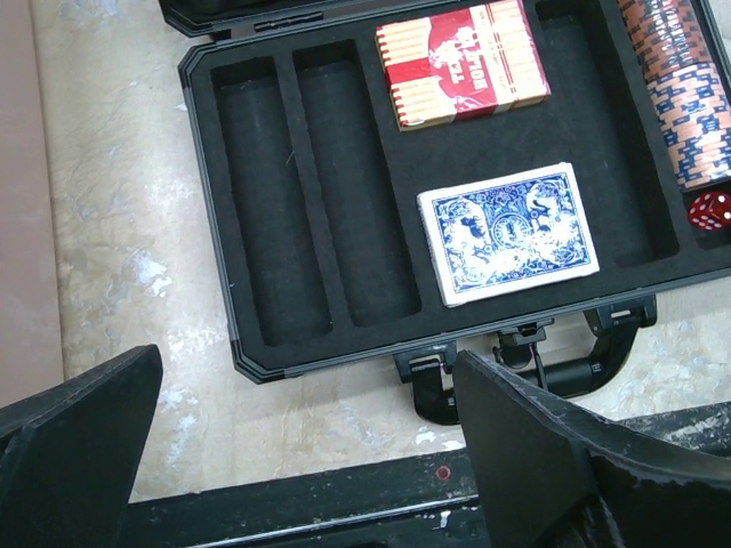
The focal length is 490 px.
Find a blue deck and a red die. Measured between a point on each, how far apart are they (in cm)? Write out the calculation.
Blue deck: at (508, 232), depth ≈ 27.9 cm
Red die: at (713, 208), depth ≈ 29.7 cm
Difference across the image ≈ 13.3 cm
Depth difference = 29.7 − 27.9 = 1.8 cm
Straight-line distance = √(difference across the image² + depth difference²) = √(13.3² + 1.8²) = 13.4 cm
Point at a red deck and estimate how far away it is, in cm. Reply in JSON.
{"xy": [464, 64], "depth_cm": 29.1}
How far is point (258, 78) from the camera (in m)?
0.32
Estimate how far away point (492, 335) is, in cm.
31.0
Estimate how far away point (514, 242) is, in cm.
27.8
